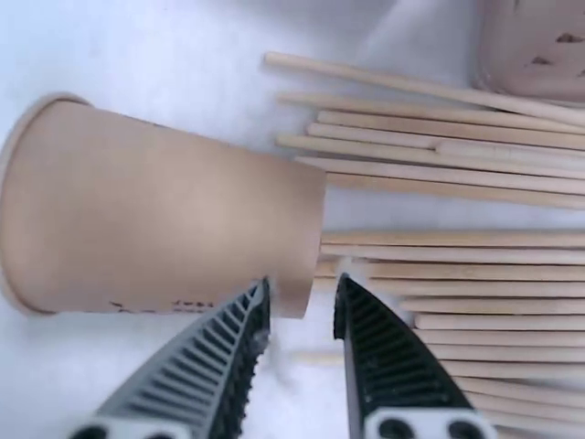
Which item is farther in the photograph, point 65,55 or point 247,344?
point 65,55

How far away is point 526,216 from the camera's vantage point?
0.161 meters

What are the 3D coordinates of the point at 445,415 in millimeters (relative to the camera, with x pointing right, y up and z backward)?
(28, -36, -76)

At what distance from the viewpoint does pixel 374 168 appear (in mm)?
166

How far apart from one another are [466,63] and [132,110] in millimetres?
141

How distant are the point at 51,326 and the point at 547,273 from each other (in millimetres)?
206

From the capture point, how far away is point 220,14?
0.177m

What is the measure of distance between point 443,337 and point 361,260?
1.71 inches

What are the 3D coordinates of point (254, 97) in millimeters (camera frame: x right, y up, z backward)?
(-16, 52, -174)

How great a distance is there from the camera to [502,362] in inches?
6.28

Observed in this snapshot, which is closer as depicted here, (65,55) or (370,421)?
(370,421)

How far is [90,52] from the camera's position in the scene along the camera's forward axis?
0.185 metres

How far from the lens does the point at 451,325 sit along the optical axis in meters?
0.161

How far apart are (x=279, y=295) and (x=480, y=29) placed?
13.1 centimetres

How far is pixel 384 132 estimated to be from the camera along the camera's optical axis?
16.6 centimetres

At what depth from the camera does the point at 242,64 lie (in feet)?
0.577

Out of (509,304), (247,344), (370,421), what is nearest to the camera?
(370,421)

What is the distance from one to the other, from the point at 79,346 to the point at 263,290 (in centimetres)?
10.6

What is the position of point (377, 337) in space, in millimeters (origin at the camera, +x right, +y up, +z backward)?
(21, -29, -102)

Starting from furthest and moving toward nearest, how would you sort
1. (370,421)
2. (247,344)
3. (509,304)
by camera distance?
(509,304) → (247,344) → (370,421)

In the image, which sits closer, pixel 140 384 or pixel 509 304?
pixel 140 384

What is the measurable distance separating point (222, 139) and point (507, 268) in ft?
0.411

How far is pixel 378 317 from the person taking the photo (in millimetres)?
110
